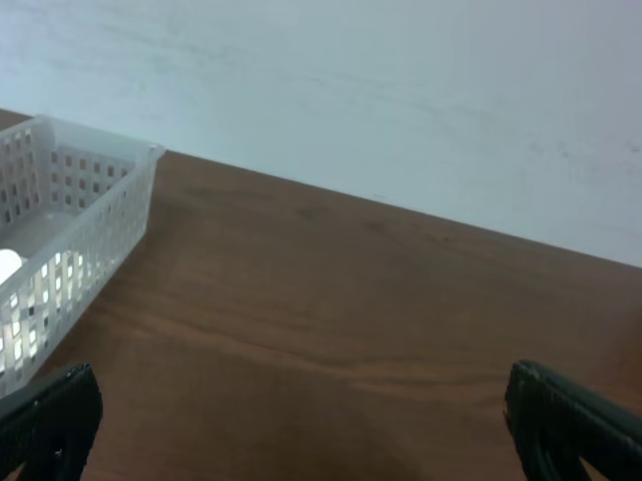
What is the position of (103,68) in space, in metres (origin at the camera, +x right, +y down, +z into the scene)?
(-0.288, -0.228, 0.554)

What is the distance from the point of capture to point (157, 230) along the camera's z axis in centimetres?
43.2

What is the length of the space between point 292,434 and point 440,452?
10.3 cm

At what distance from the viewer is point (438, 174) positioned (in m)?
0.617

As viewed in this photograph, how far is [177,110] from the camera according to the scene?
58.0cm

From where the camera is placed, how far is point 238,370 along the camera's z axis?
0.310m

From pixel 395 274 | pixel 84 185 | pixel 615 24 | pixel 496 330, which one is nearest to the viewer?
pixel 84 185

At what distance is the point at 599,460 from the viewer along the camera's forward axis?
70mm

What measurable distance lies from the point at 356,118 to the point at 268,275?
10.78 inches

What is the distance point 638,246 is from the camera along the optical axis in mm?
664

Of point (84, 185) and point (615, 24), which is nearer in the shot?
point (84, 185)

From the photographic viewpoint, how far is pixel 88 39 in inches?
21.13

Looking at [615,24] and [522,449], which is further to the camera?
[615,24]

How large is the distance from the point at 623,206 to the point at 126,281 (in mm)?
657

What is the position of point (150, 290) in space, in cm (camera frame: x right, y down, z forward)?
(-14.3, 4.2, 35.5)

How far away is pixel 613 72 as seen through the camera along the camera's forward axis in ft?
1.795

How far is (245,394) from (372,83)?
1.381 ft
